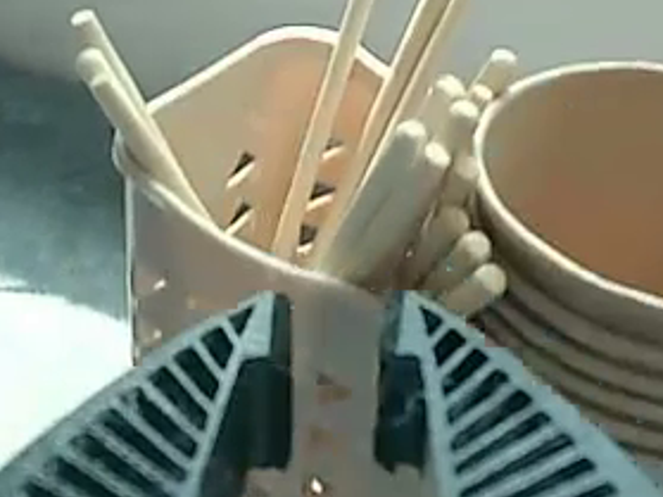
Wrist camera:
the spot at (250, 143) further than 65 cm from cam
No
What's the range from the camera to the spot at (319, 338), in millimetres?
Around 212 mm.
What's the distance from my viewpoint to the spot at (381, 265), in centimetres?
It's roughly 19.7 cm from the lens.
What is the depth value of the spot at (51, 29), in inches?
Roughly 20.0 in.
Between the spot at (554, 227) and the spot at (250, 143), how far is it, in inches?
The distance is about 3.1 in.
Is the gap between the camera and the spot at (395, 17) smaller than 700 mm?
Yes
